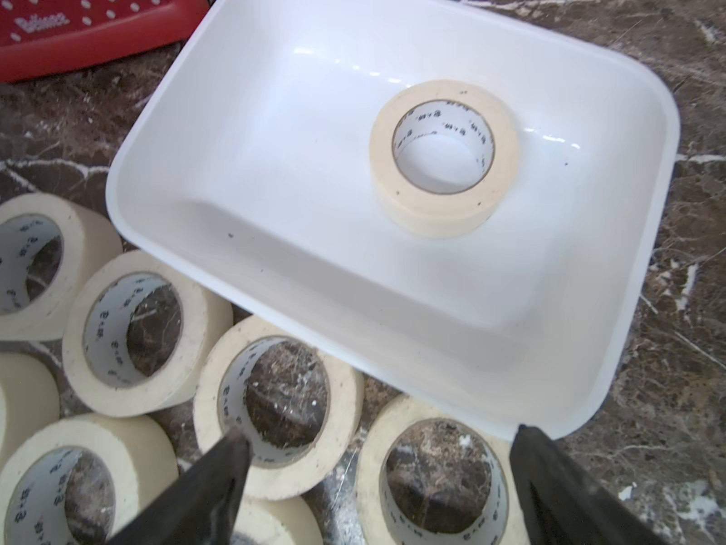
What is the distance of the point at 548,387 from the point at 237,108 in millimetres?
335

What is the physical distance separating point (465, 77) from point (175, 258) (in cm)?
26.3

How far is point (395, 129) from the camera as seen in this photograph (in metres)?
0.241

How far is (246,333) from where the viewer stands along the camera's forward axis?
22.9cm

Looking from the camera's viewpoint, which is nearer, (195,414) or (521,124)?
(195,414)

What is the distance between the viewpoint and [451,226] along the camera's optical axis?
0.231m

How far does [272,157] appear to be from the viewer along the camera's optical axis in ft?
0.976

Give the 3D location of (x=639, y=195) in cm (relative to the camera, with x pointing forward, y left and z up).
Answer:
(18.3, -17.8, 4.6)

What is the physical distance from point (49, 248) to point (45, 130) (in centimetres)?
13.0

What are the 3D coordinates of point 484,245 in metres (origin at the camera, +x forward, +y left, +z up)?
(0.251, -0.104, 0.022)

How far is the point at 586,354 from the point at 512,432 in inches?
2.57

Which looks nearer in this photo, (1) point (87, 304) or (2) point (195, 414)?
(2) point (195, 414)

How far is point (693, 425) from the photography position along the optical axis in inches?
8.03

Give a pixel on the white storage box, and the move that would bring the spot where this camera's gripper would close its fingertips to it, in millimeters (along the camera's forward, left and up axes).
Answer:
[279, 165], offset (199, 85, 144)

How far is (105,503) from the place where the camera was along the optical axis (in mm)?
258

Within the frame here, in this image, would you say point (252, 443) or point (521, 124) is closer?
point (252, 443)

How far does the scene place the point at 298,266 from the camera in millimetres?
269

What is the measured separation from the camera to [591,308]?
18.6 cm
